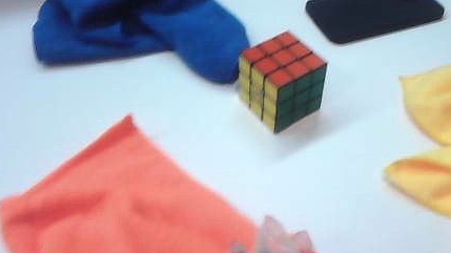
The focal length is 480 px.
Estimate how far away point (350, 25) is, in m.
0.549
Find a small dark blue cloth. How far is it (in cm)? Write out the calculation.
Pixel: (107, 8)
Endpoints: (45, 4), (242, 25)
Apparent size = √((242 − 45)² + (25 − 4)²) = 198 px
True size ≈ 20.9 cm
Depth = focal length × true size / apparent size = 480 × 20.9 / 198 = 50.7 cm
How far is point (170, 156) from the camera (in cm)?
40.3
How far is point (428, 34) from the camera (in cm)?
56.4
